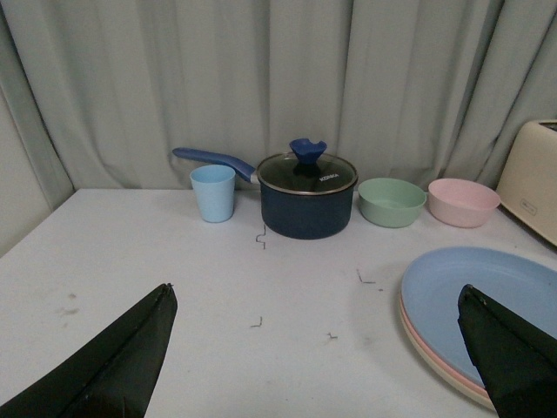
Prompt: Please identify which of the spot at pixel (331, 324) and the spot at pixel (27, 165) is nearest the camera.
Response: Closer: the spot at pixel (331, 324)

Prompt: Need the farther of the spot at pixel (137, 377) and the spot at pixel (326, 350) from the camera.
Response: The farther one is the spot at pixel (326, 350).

Prompt: Tell me how far into the scene the spot at pixel (431, 405) sits, measured from the camera. A rough figure will do.
Response: Looks like 33 cm.

Prompt: Tell me the distance from the viewpoint to the spot at pixel (410, 274). A rough figure will do.
Response: 44 cm from the camera.

Prompt: Give me the range from the camera to the spot at pixel (354, 320). A rough figure will do.
Response: Estimated at 42 cm.

Prompt: Can you measure the spot at pixel (331, 324) to the spot at pixel (326, 350)? A rough figure will do.
Response: Approximately 4 cm.

Prompt: How far is the spot at pixel (27, 165) located from the spot at pixel (431, 405)? A rough figure will do.
Response: approx 69 cm

